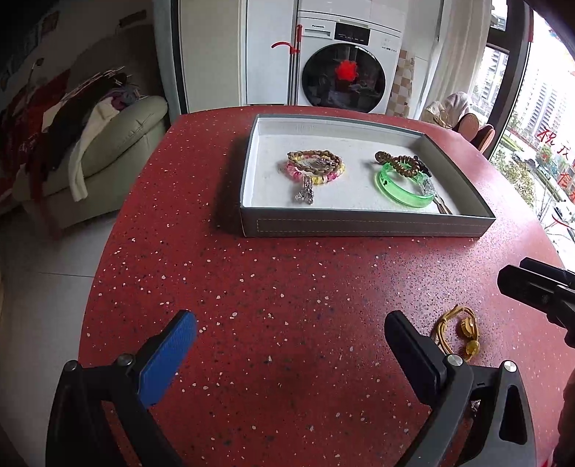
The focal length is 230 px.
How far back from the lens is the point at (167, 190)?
~242 millimeters.
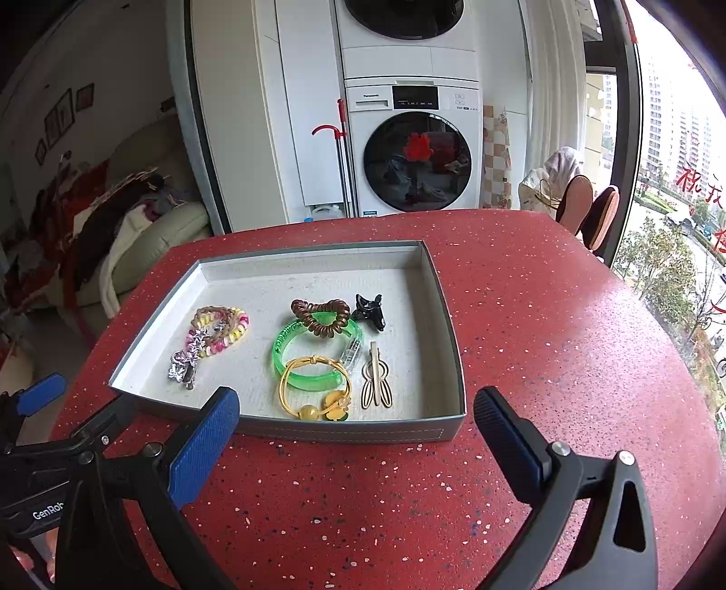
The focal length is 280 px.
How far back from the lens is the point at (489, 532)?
~110 millimeters.
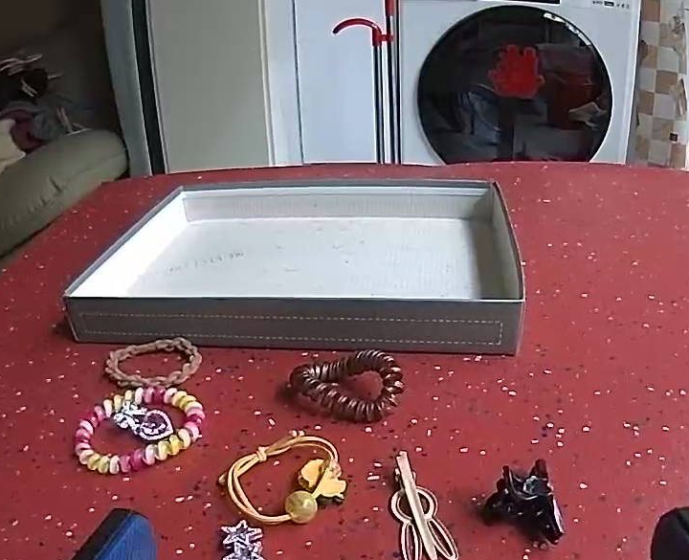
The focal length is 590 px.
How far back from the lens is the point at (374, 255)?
~450 millimeters.
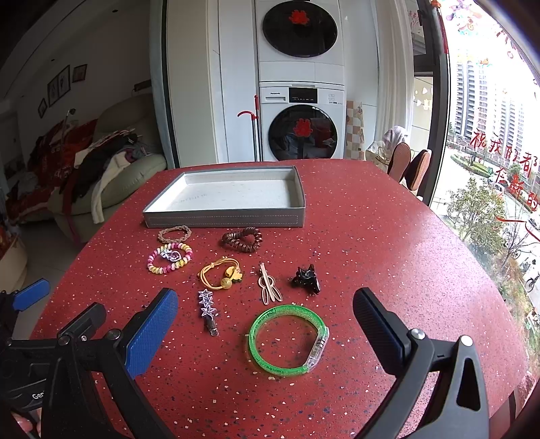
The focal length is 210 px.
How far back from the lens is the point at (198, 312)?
~211 millimeters.
